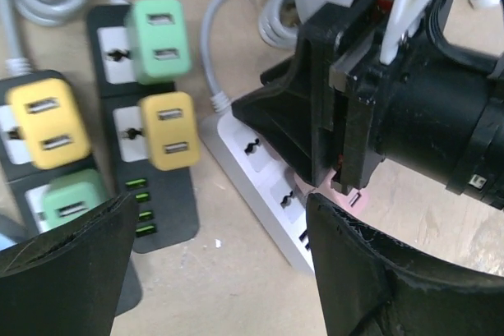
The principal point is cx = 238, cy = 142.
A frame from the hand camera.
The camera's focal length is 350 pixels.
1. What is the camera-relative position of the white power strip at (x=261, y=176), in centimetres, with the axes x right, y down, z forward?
(1.6, 2.5, 26.0)
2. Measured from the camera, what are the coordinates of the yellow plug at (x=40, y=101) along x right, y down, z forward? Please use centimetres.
(-9.2, -1.9, 16.2)
